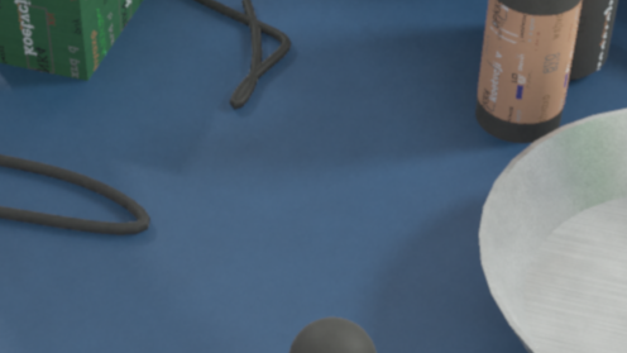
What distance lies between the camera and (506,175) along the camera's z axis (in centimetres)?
76.1

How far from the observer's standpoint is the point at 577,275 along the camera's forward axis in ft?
2.507

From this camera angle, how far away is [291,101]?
0.876 m

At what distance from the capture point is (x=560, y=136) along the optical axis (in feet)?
2.588

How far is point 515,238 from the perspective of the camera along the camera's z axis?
76.0 cm

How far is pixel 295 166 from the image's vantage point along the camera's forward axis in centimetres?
83.2

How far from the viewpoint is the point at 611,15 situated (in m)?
0.874

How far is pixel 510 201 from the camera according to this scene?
76.1 cm
